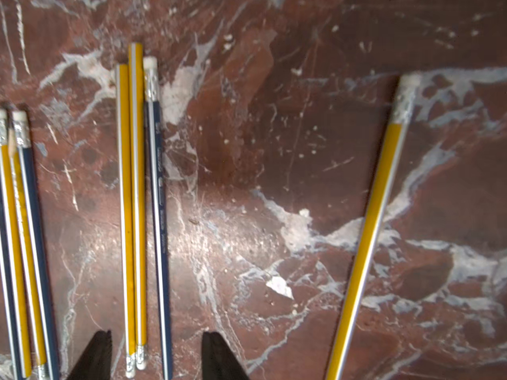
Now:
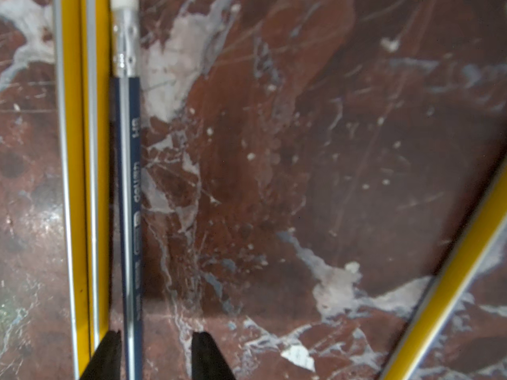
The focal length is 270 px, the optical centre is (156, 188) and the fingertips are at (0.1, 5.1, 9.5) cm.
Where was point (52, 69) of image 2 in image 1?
[114, 101]
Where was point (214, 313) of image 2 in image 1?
[215, 250]
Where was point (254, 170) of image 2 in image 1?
[229, 150]
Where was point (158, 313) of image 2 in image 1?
[177, 252]
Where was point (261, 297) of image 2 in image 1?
[245, 238]
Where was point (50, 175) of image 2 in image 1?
[111, 160]
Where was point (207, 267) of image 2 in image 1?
[207, 216]
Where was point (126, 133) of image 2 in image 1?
[153, 131]
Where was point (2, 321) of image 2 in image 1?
[79, 260]
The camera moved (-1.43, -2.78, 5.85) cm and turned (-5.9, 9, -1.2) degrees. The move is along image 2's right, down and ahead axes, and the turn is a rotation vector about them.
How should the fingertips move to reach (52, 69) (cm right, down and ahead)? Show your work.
Match in image 1: (114, 101)
Lens distortion: small
With the camera's turn undone = (114, 101) rotated by (5.9, -9, 1.2) degrees = (69, 64)
Shift in x = 69 - 52 = 17 px
Pixels from centre = 69 - 156 = -87 px
Depth = (focal length × move right - pixels from centre × move ahead) / shift = (270 × (-1.43) - (-87) × 5.85) / 17 = (-386.1 - (-508.95)) / 17 = 122.85 / 17 = 7.2 cm
Right of the camera ≈ -2.8 cm
Down from the camera ≈ -3.0 cm
Offset = (right, down, depth) - fingertips = (-2.8, -3.0, 7.2) - (0.1, 5.1, 9.5) = (-2.9, -8.1, -2.3) cm
Between the fingers? no
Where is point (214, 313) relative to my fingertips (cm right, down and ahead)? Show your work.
Match in image 1: (215, 250)
Lens distortion: small
With the camera's turn undone = (215, 250) rotated by (5.9, -9, 1.2) degrees = (170, 221)
Shift in y = 221 - 313 = -92 px
Pixels from centre = 221 - 188 = 33 px
Depth = (focal length × move down - pixels from centre × move ahead) / shift = (270 × (-2.78) - 33 × 5.85) / (-92) = (-750.6 - 193.05) / (-92) = -943.65 / (-92) = 10.3 cm
Right of the camera ≈ 2.3 cm
Down from the camera ≈ 4.4 cm
Offset = (right, down, depth) - fingertips = (2.3, 4.4, 10.3) - (0.1, 5.1, 9.5) = (2.2, -0.7, 0.8) cm
Between the fingers? maybe
